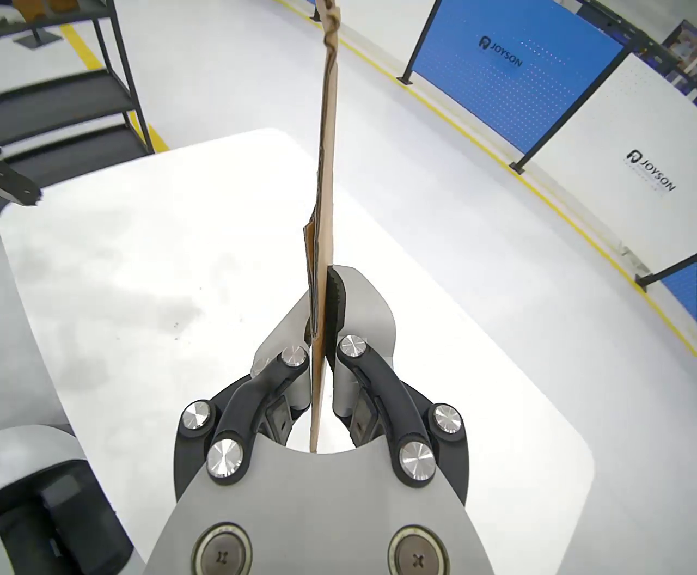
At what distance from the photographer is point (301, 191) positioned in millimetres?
560

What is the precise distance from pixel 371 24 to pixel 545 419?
362.8 cm

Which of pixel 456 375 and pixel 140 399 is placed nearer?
pixel 140 399

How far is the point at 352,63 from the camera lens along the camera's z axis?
2.46 metres

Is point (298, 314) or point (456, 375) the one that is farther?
point (456, 375)

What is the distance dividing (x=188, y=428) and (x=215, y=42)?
305.1 cm

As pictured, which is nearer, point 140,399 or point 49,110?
point 140,399

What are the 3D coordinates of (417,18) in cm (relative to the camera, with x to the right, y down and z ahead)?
(85.4, -248.7, 219.3)

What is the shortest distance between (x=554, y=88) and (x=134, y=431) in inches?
119.02

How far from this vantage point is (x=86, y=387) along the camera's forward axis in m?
0.33

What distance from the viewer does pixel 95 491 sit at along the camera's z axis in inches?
23.03

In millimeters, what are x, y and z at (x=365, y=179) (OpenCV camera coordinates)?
(245, -703, 1708)

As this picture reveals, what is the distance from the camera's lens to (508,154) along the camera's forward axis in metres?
2.27

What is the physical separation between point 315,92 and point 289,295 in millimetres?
2227

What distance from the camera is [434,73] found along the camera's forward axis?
236.3cm

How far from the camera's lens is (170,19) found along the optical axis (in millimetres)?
2158

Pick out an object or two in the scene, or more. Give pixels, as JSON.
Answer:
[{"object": "flattened carton", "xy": [326, 163]}]

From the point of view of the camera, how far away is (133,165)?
0.50 meters
